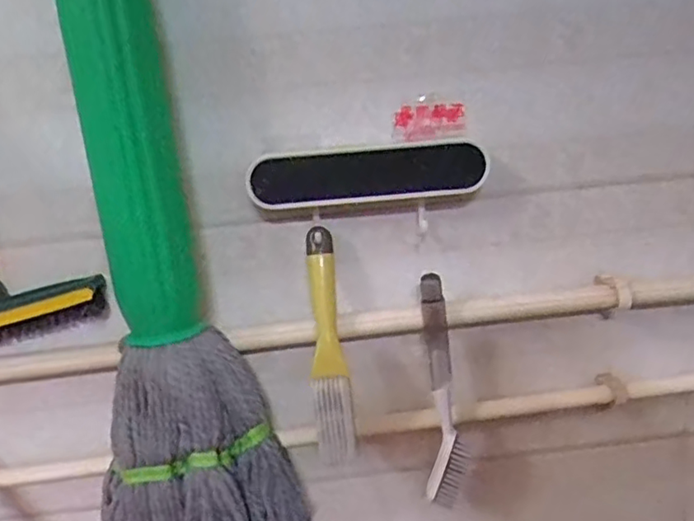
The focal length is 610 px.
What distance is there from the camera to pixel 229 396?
1.804ft

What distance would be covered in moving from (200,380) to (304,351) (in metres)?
0.137

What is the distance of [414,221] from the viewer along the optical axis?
60.6 centimetres

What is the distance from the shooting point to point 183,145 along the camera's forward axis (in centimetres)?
58.8

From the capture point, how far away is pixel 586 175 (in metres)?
0.619

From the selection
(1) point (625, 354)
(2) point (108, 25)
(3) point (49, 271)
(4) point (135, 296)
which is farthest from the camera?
(1) point (625, 354)

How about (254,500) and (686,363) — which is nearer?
(254,500)

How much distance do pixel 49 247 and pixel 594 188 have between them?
552 mm

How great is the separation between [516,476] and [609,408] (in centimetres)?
13.0

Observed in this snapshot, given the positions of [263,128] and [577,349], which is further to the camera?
[577,349]

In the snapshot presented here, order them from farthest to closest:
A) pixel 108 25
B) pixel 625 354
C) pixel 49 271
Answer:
pixel 625 354 → pixel 49 271 → pixel 108 25

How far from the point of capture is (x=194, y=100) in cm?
57.7

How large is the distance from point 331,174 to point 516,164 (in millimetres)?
185

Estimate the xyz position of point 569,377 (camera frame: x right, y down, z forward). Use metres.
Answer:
(0.244, 0.128, 0.670)

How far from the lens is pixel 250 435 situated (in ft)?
1.861

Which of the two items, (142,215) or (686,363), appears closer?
(142,215)

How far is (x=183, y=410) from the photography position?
52.6 cm

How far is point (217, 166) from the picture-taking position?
0.598 meters

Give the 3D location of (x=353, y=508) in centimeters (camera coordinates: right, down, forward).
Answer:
(0.7, 28.2, 69.3)

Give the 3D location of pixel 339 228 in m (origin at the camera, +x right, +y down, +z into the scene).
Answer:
(-0.007, -0.032, 0.606)

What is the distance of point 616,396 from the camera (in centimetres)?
66.2

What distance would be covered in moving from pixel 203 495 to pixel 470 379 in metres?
0.292

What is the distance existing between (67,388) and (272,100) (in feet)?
1.182
